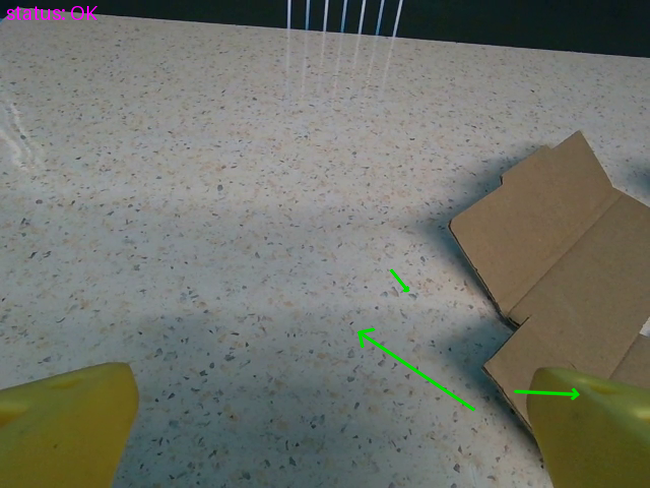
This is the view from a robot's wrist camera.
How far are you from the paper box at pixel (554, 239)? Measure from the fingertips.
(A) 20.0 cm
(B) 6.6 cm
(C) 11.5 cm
(A)
